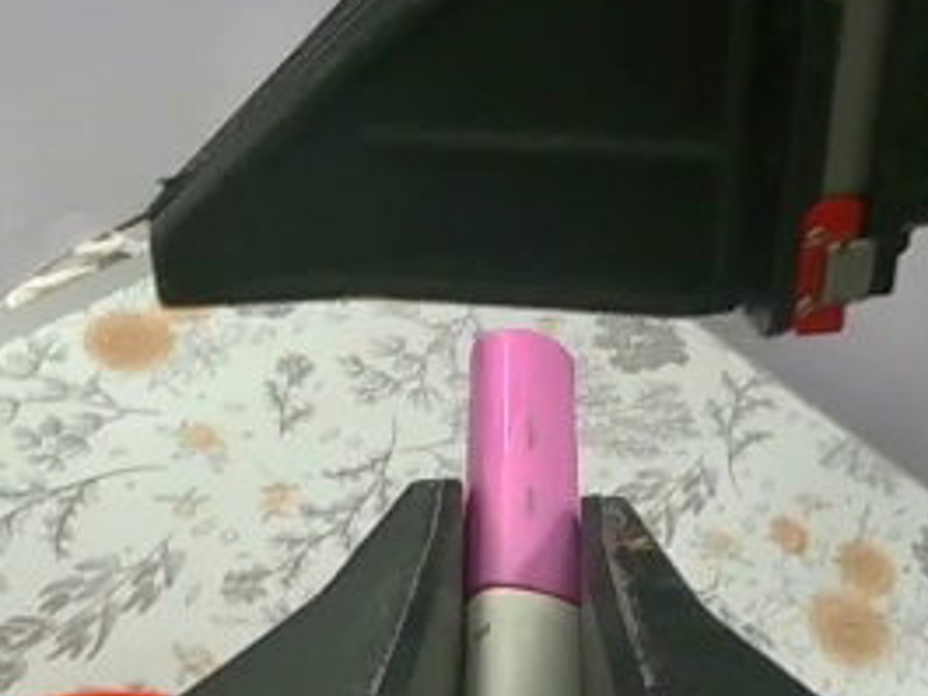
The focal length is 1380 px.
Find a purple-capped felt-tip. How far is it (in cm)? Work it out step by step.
Pixel: (527, 498)
Opposite edges: (467, 465), (576, 465)
Apparent size = 576 - 467 = 109 px
Physical size ≈ 1.1 cm
Distance from the camera = focal length × physical size / apparent size = 1380 × 1.1 / 109 = 13.9 cm
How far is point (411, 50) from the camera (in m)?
0.178
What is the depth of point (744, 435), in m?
0.696
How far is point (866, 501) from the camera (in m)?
0.684
